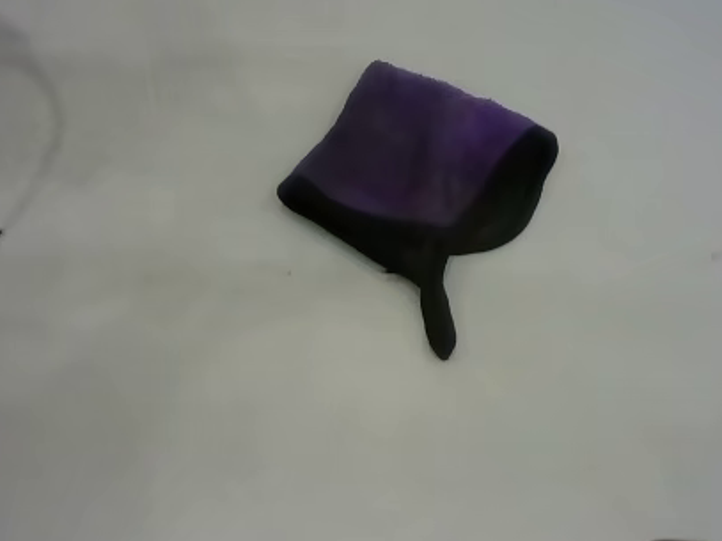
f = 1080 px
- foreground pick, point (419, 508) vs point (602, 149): point (419, 508)
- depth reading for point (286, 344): 53.2 centimeters
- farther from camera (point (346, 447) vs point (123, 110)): point (123, 110)
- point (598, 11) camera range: 66.3 centimeters
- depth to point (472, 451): 50.5 centimeters
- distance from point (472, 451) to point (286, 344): 10.5 centimeters
